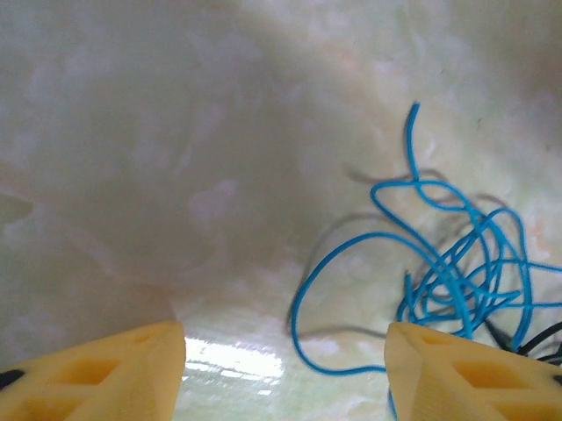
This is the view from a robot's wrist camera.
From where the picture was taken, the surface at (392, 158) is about 4.8 in away.
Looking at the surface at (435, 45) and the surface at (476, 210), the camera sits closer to the surface at (435, 45).
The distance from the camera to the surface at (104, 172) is 3.2 in.
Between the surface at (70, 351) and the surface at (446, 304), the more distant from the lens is the surface at (446, 304).
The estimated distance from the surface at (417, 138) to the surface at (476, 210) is 1.8 in.
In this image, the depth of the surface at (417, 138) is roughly 4.9 in.
